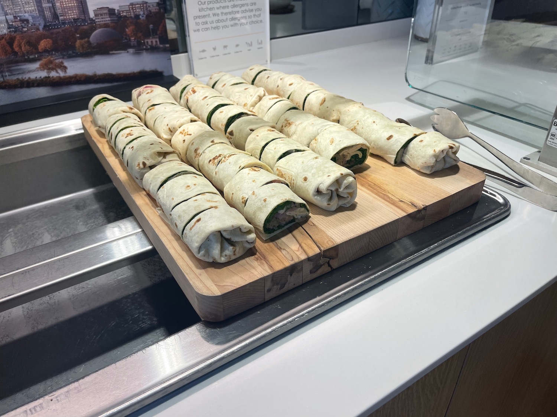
**Question:** What does the rolled tortilla wrap located at (212, 229) measure across?
(A) 6.9 centimeters
(B) 3.9 centimeters
**Answer:** A

**Question:** Depth to the rolled tortilla wrap located at (212, 229), please.
(A) 36.5 centimeters
(B) 66.3 centimeters
**Answer:** B

**Question:** depth of the wooden cutting board
(A) 145.8 centimeters
(B) 71.6 centimeters
(C) 297.0 centimeters
(D) 35.1 centimeters
**Answer:** B

**Question:** Find the real distance, not the image one, between the rolled tortilla wrap located at (212, 229) and the wooden cutting board located at (298, 243).
(A) 2.9 centimeters
(B) 11.1 centimeters
(C) 7.1 centimeters
(D) 4.5 centimeters
**Answer:** B

